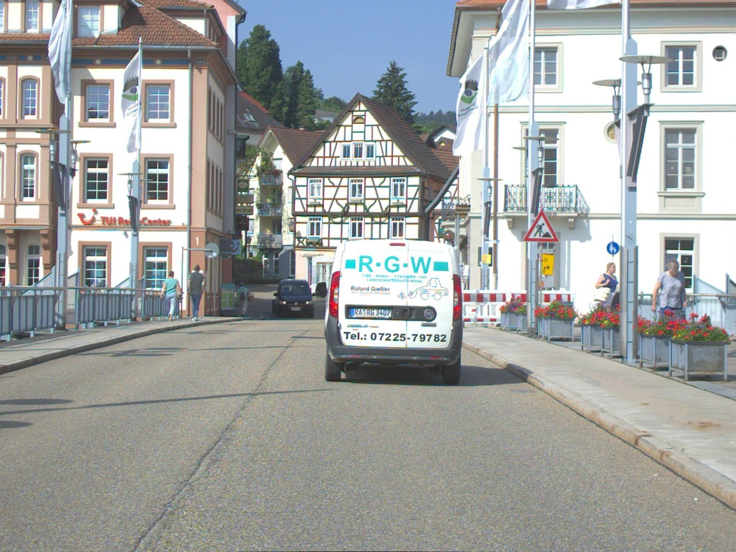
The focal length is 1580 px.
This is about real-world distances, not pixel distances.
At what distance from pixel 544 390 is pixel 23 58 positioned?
154ft

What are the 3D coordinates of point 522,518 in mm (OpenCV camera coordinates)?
(888, 1389, 9100)

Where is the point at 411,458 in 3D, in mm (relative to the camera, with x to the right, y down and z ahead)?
(323, 1363, 11847)

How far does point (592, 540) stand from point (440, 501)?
1.42 m

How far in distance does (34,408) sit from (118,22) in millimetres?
49823

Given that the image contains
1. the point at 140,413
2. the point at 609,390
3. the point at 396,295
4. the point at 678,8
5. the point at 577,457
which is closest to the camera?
the point at 577,457

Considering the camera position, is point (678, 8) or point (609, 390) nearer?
point (609, 390)

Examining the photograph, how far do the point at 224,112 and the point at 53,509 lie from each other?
56483 mm

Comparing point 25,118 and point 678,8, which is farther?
point 25,118

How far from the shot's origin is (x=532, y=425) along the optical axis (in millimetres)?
14723

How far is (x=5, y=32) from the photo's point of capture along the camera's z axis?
6166 cm

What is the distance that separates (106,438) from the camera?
1254 centimetres

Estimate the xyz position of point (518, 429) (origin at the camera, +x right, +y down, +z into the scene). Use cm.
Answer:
(135, 137, 1421)

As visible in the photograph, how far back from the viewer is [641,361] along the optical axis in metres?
23.1

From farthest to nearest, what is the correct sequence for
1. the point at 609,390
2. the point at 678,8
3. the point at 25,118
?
the point at 25,118, the point at 678,8, the point at 609,390

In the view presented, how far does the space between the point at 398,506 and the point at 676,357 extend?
43.0 ft

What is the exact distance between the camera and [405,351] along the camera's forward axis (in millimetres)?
19576

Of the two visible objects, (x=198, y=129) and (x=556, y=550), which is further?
(x=198, y=129)

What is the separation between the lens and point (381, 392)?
59.3 feet

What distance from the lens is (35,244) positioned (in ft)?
206

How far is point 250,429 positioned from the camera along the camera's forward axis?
44.5 feet

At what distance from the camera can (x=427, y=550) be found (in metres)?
8.04

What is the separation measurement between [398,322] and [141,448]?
26.5ft
